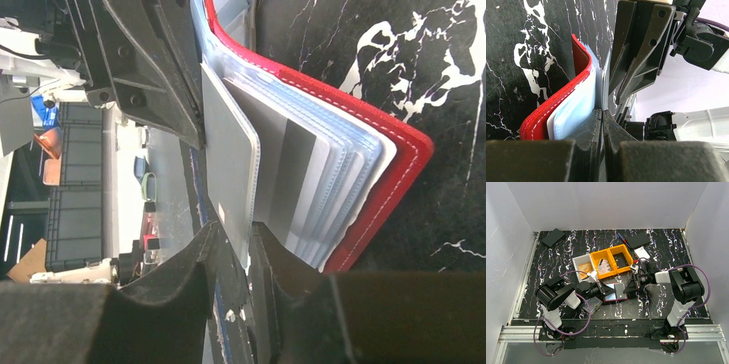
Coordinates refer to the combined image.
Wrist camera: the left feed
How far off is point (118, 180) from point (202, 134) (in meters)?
2.522

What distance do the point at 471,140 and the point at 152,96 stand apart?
6.36 inches

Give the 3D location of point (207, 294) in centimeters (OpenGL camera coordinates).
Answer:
(-1.1, -3.4, -9.7)

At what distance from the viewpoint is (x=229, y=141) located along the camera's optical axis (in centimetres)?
13.9

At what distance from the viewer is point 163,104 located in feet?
0.610

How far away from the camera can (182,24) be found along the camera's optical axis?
0.568 feet

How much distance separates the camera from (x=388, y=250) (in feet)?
0.455

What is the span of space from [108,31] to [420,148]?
0.172 metres

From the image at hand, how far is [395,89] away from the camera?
135mm

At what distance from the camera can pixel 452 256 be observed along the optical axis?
0.369 feet

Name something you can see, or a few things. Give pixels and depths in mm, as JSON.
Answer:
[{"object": "grey credit card", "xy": [227, 152], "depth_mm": 143}]

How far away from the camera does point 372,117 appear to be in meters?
0.104

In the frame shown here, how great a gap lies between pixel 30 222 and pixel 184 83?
2805mm

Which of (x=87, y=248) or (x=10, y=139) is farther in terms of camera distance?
(x=87, y=248)

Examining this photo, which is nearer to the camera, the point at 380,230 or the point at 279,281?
the point at 279,281

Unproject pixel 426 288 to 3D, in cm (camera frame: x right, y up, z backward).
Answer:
(1.8, -1.1, -3.3)

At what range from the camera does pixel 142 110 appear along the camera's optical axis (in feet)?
0.674

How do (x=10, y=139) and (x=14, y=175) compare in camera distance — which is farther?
(x=14, y=175)
